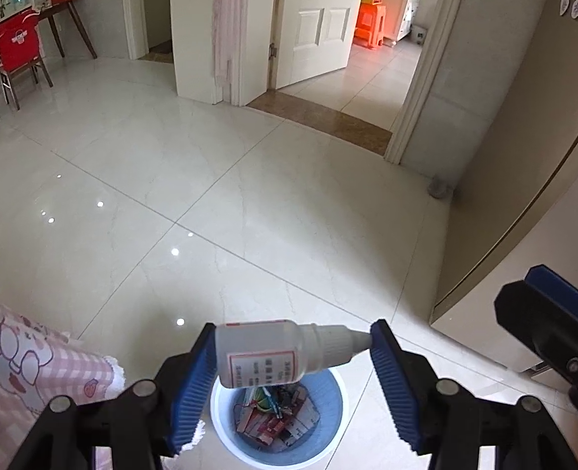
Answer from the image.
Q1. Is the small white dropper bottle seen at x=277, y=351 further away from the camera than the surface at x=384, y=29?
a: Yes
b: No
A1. b: No

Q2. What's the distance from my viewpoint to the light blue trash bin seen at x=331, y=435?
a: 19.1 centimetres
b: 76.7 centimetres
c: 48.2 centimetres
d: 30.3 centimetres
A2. c: 48.2 centimetres

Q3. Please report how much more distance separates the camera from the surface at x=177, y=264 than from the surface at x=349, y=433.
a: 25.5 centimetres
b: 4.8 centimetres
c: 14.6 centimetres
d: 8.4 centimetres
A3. a: 25.5 centimetres

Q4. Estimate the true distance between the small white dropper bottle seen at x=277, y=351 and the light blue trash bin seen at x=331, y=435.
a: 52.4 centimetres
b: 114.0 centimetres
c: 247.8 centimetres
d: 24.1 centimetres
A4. a: 52.4 centimetres

